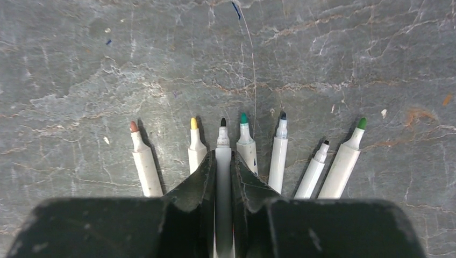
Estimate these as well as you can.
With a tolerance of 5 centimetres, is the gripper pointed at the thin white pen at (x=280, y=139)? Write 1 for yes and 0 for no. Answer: 1
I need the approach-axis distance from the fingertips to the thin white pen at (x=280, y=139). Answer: about 10 millimetres
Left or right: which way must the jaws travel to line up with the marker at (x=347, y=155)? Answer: right
